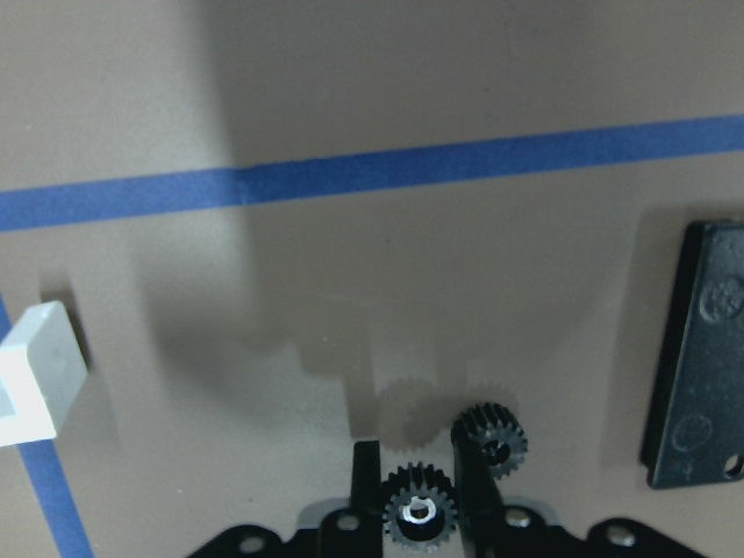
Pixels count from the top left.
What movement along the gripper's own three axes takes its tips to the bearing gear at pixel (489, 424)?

Right: 2.2 centimetres, up: 1.5 centimetres and forward: 0.1 centimetres.

